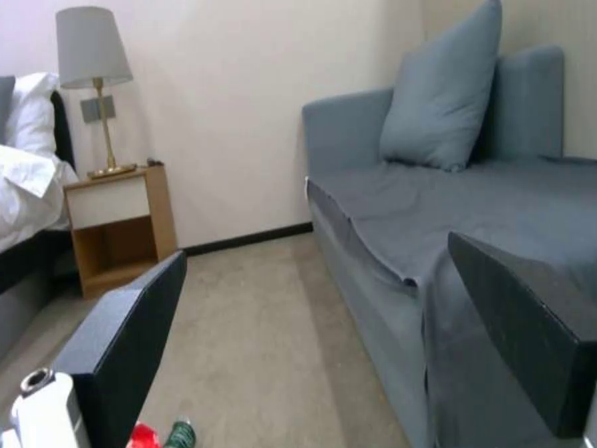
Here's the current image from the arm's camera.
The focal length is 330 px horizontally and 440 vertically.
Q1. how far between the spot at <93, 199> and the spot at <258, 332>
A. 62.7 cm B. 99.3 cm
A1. B

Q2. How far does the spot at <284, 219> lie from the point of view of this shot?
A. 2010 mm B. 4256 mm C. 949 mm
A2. A

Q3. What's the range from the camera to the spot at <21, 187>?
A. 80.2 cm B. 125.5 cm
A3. B

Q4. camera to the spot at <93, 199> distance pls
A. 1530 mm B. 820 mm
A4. A

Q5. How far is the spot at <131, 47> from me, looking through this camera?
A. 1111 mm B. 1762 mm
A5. B

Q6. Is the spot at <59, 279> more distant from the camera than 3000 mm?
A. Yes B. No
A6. B

